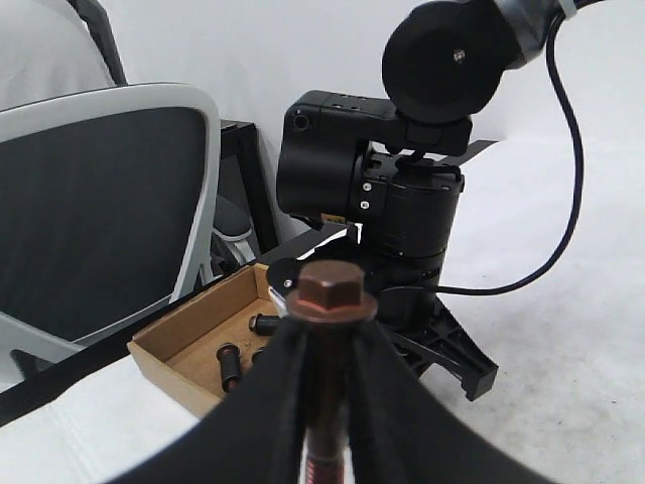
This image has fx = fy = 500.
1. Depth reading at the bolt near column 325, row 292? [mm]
About 101 mm
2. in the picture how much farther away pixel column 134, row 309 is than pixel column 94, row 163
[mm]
About 135 mm
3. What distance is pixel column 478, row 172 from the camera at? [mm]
About 773 mm
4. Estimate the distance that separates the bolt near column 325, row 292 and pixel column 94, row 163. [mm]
About 658 mm
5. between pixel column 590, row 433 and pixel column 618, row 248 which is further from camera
Pixel column 618, row 248
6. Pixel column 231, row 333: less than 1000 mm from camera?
Yes
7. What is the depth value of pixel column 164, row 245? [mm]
About 804 mm
